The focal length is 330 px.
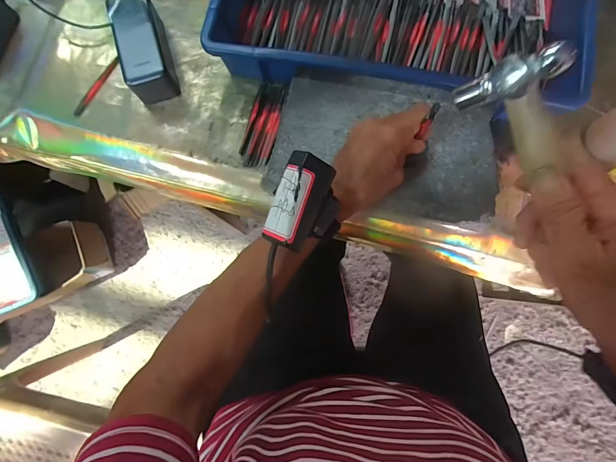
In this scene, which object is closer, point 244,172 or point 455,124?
point 455,124

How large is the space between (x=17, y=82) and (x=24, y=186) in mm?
426

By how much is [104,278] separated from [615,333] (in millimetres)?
1039

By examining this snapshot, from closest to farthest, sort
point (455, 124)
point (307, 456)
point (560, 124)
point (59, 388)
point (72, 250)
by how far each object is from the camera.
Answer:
point (307, 456)
point (455, 124)
point (560, 124)
point (72, 250)
point (59, 388)

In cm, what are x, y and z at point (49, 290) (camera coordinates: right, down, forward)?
(-61.8, 14.2, 78.5)

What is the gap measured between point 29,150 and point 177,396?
0.44 metres

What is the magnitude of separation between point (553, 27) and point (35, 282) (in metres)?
1.10

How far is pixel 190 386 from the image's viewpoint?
0.23 metres

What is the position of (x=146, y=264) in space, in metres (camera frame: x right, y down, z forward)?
(-0.459, 0.095, 0.941)

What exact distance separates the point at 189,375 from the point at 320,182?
167 millimetres

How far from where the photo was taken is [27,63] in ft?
1.52

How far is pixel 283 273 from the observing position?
28.1 cm

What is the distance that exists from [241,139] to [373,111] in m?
0.17

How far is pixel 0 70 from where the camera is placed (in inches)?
18.36

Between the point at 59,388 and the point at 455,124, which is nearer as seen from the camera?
the point at 455,124

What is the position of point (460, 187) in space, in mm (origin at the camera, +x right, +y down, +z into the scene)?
(162, -47, 362)

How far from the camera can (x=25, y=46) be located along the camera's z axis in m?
0.47

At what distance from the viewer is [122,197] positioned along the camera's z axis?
806 mm

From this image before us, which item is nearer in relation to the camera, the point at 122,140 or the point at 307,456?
the point at 307,456

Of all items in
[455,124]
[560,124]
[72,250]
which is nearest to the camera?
[455,124]

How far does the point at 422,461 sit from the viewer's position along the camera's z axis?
24.3cm

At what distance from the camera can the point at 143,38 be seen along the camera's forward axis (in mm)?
396

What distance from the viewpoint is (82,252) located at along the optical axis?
807 mm
